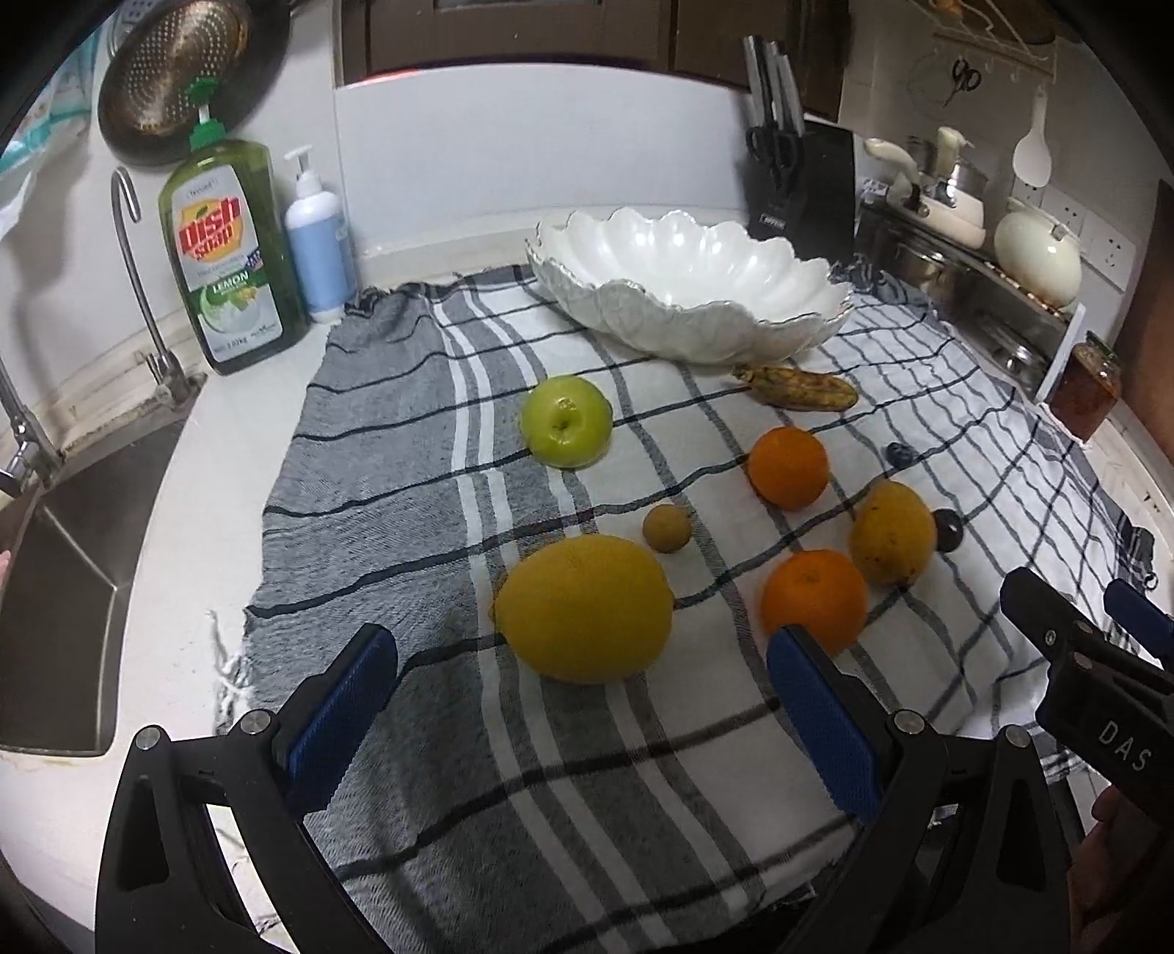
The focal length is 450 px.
(1) For someone facing the camera, would it be right to tell them the browned banana is on their left compared to the green apple?
Solution: Yes
(2) If every pixel's x is replaced by image width minus x, does the browned banana then sit to the left or right of the green apple?
Solution: Left
